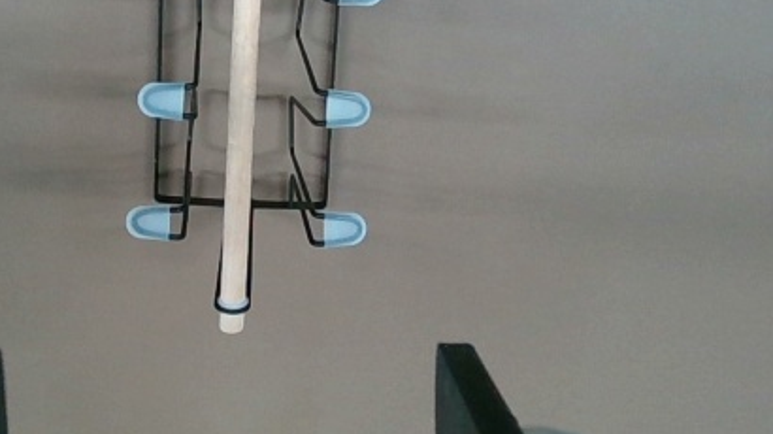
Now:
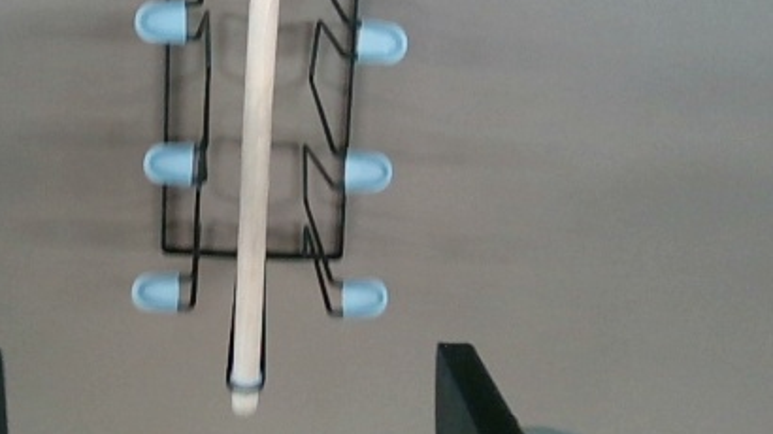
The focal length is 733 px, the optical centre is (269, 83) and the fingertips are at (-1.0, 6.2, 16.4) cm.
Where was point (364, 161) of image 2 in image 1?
[345, 100]
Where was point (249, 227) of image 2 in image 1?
[236, 157]
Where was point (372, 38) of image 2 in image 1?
out of view
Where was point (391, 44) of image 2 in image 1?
out of view
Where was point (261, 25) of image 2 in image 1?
out of view
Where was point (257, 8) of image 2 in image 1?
out of view
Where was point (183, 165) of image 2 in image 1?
[175, 100]
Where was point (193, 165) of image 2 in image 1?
[184, 102]
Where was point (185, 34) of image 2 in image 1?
out of view
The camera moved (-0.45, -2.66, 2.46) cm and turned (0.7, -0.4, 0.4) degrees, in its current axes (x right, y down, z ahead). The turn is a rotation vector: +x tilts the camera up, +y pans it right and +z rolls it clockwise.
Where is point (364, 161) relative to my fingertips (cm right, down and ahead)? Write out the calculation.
In image 1: (345, 100)
Lens distortion: small
Without the rotation = (345, 100) rotated by (-0.7, 0.4, -0.4) degrees = (350, 108)
Parallax in y = 108 − 161 = -53 px
Pixels from centre = 108 − 83 = 25 px
Depth = (focal length × move down − pixels from centre × move ahead) / parallax = (733 × (-2.66) − 25 × 2.46) / (-53) = (-1949.78 − 61.5) / (-53) = -2011.28 / (-53) = 37.9 cm
Right of the camera = (x − centre x) × depth / focal length = (364 − 269) × 37.9 / 733 = 4.9 cm
Down from the camera = (y − centre y) × depth / focal length = (161 − 83) × 37.9 / 733 = 4.0 cm
From the fingertips = (right, down, depth) − fingertips = (4.9, 4.0, 37.9) − (-1.0, 6.2, 16.4) = (5.9, -2.2, 21.5) cm
Would closing now pinch that exact spot? no
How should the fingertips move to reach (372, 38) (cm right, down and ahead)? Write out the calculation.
In image 1: out of view, so can't triangulate
Estimated depth ≈ 36.2 cm
Right of the camera = (x − centre x) × depth / focal length = (372 − 269) × 36.2 / 733 = 5.1 cm
Down from the camera = (y − centre y) × depth / focal length = (38 − 83) × 36.2 / 733 = -2.2 cm
From the fingertips = (right, down, depth) − fingertips = (5.1, -2.2, 36.2) − (-1.0, 6.2, 16.4) = (6.1, -8.4, 19.8) cm
Would closing now pinch that exact spot? no
